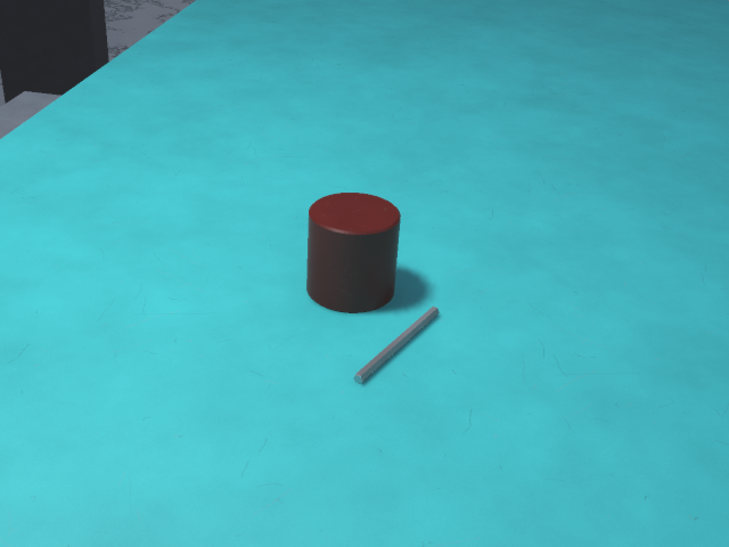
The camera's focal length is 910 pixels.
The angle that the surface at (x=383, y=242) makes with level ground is 90 degrees.
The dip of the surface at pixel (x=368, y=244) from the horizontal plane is 90 degrees.
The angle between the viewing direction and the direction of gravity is 60 degrees.
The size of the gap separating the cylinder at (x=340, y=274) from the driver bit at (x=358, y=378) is 23mm.
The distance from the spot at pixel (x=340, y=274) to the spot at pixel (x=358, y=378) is 69mm.
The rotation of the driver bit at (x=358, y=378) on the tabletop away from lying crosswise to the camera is 57 degrees.
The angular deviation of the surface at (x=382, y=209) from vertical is 90 degrees.
